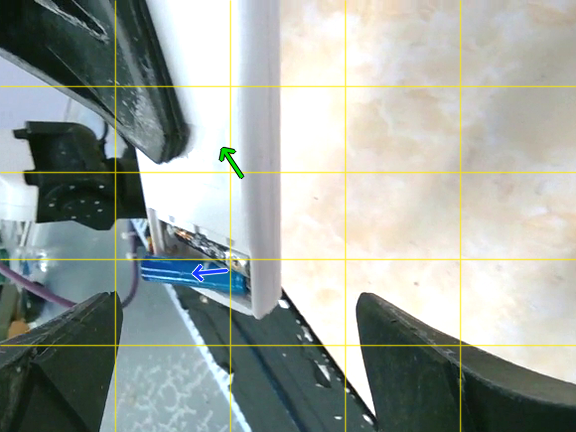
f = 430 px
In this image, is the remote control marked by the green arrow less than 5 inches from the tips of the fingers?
yes
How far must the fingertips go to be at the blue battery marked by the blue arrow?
roughly 0.7 inches
